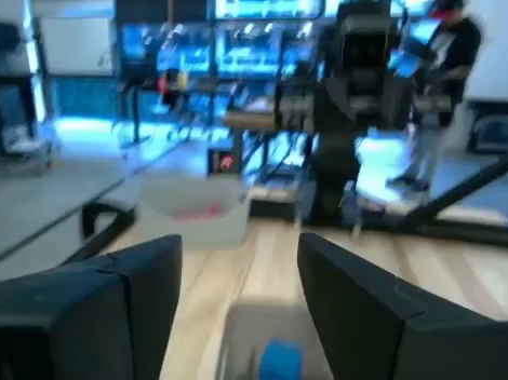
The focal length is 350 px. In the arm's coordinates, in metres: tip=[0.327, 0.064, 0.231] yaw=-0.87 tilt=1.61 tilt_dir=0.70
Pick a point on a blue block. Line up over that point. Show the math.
Blue block: pixel (281, 360)
Spot straight below the gripper: below the picture
Offset right in the picture ≈ 0.057 m
Offset up in the picture ≈ 0.135 m
Picture right, in the arm's axes = (cos(yaw), sin(yaw)) = (cos(-0.87), sin(-0.87)) = (0.645, -0.764)
Picture up, in the arm's axes = (-sin(yaw), cos(yaw)) = (0.764, 0.645)
Move = offset right × picture right + offset up × picture up = 0.057 × (0.645, -0.764) + 0.135 × (0.764, 0.645) = (0.140, 0.044) m
Goal = tip + move = (0.327, 0.064) + (0.140, 0.044) = (0.467, 0.108) m
Distance to move = √(0.140² + 0.044²) = 0.147 m
Lined up to begin with (within 0.02 m)? 0.147 ≥ 0.02, so no
